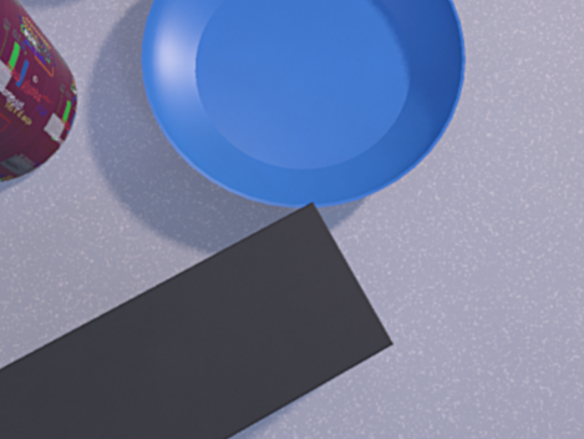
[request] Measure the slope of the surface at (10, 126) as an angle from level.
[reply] 90°
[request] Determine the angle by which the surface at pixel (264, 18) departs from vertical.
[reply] 90°
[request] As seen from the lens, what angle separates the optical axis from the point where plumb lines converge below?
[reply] 12°
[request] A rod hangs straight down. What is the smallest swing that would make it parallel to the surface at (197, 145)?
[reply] 54°
